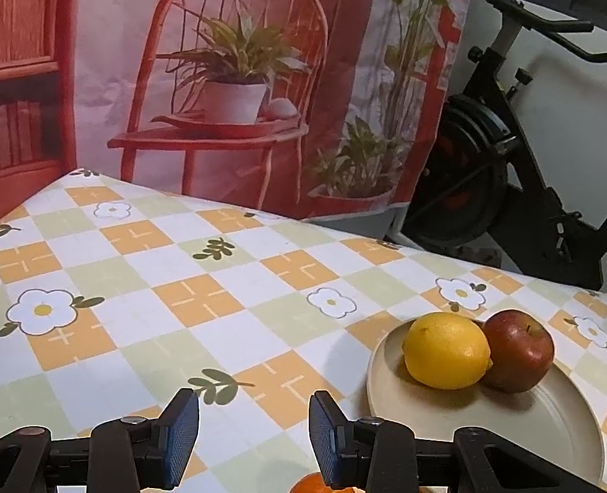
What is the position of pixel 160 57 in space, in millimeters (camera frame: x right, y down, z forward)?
(-233, -327, 716)

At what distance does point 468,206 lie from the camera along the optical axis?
1.399m

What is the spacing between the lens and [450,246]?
4.942 ft

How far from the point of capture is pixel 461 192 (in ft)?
4.597

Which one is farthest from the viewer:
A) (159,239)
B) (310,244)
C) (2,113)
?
(2,113)

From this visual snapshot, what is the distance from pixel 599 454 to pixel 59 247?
1.572 feet

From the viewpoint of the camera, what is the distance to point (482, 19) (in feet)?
4.162

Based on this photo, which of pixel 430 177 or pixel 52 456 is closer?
pixel 52 456

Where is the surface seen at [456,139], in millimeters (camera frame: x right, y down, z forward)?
(479, -337, 1368)

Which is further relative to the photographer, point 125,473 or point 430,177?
point 430,177

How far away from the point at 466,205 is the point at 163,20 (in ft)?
3.475

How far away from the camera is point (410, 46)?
3.615 ft

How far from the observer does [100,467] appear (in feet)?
0.245

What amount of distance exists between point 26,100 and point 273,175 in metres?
0.564

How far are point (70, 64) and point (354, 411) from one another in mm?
641

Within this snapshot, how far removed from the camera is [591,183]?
4.294 feet

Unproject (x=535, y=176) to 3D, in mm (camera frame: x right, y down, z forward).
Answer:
(676, -213, 1218)

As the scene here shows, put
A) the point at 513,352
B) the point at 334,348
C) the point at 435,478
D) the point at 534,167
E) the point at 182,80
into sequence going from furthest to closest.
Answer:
the point at 534,167 > the point at 182,80 > the point at 334,348 > the point at 513,352 > the point at 435,478

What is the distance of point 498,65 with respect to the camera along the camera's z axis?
4.055ft

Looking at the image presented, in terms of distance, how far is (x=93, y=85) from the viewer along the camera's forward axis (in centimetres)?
65.9

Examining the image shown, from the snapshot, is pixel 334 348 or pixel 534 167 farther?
pixel 534 167

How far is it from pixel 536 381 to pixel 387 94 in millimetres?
957

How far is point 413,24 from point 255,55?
482 millimetres
